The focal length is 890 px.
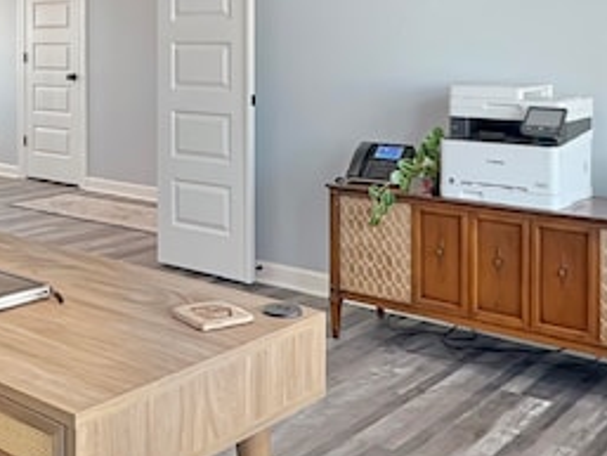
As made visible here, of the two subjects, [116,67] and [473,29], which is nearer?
[473,29]

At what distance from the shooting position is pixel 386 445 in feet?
9.81

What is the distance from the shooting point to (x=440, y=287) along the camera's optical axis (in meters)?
3.71

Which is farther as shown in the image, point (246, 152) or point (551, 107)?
point (246, 152)

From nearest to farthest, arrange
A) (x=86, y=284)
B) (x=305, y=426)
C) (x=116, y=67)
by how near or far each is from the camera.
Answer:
(x=86, y=284)
(x=305, y=426)
(x=116, y=67)

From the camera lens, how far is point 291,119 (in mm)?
4585

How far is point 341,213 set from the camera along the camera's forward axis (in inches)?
155

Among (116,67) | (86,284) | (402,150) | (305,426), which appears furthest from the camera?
(116,67)

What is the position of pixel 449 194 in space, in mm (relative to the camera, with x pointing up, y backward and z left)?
(140, -3624, -552)

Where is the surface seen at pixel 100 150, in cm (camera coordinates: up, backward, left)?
(65, -737, 172)

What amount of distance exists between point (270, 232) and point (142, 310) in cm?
317

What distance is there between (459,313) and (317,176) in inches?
45.8

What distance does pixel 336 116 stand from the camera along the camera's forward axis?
4435 millimetres

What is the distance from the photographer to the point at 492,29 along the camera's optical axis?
393cm

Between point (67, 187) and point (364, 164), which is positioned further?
point (67, 187)

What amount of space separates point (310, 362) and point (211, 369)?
277mm

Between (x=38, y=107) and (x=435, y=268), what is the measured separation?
5.14 metres

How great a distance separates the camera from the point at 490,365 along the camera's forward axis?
3.80 m

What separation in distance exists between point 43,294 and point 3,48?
714 cm

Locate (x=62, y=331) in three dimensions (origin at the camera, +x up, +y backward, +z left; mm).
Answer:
(-170, -1431, 392)

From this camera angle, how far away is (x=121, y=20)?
7.04 metres

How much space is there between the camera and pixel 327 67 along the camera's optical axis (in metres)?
4.42

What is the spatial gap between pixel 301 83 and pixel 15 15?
449cm
